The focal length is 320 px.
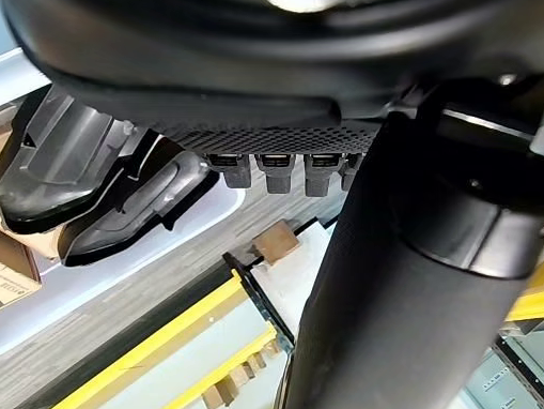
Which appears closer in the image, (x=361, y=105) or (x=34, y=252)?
(x=361, y=105)

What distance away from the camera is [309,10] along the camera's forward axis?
42mm

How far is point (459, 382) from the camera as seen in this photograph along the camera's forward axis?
56 mm

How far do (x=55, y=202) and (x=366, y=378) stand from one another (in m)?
0.48

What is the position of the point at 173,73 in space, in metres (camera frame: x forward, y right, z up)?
(0.052, -0.015, 0.020)

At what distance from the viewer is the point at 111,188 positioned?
46.9cm

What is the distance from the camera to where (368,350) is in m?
0.06

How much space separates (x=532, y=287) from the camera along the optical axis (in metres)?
0.55

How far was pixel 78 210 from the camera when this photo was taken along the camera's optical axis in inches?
18.47

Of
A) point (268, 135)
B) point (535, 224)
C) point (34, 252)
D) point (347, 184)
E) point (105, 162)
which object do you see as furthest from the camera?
point (34, 252)

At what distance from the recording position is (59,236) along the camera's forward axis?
0.50m

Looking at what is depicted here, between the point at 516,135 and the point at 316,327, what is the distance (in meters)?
0.05

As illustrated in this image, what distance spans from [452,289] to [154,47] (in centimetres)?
5.7

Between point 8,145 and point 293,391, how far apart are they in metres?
0.44

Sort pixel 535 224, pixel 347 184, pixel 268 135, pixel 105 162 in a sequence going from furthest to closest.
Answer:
pixel 105 162, pixel 347 184, pixel 268 135, pixel 535 224

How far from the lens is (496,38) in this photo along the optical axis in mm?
40

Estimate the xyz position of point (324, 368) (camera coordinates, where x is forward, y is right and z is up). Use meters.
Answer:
(0.065, 0.011, -0.034)

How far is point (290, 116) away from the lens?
5.8 centimetres

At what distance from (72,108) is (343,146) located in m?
0.40

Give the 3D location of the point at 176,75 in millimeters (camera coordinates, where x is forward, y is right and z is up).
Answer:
(52, -14, 20)

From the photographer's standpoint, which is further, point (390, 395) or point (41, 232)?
point (41, 232)

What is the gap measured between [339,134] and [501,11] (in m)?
0.04
